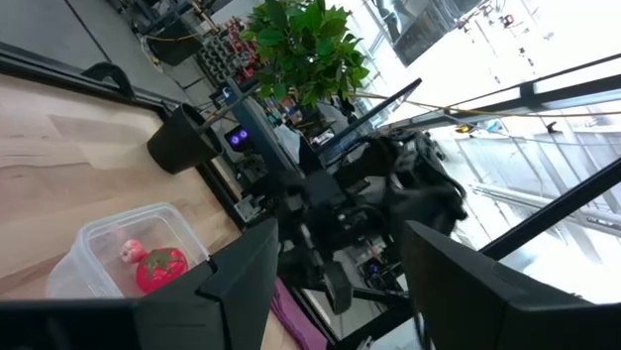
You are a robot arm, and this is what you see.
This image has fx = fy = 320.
- Tell me which of the spot at pixel (207,175) and the spot at pixel (447,310) sits nearer to the lens.
A: the spot at pixel (447,310) B: the spot at pixel (207,175)
- A: the spot at pixel (447,310)
- Tell me which of the spot at pixel (170,37) and the spot at pixel (479,154) sits nearer to the lens.
A: the spot at pixel (170,37) B: the spot at pixel (479,154)
- A: the spot at pixel (170,37)
- Tell me which of the spot at pixel (440,280) and the spot at pixel (502,193) sits nearer to the lens.
A: the spot at pixel (502,193) B: the spot at pixel (440,280)
- B: the spot at pixel (440,280)
- Estimate depth: the spot at pixel (556,180).
A: 7.8 feet B: 15.9 feet C: 22.8 feet D: 11.1 feet
- D: 11.1 feet
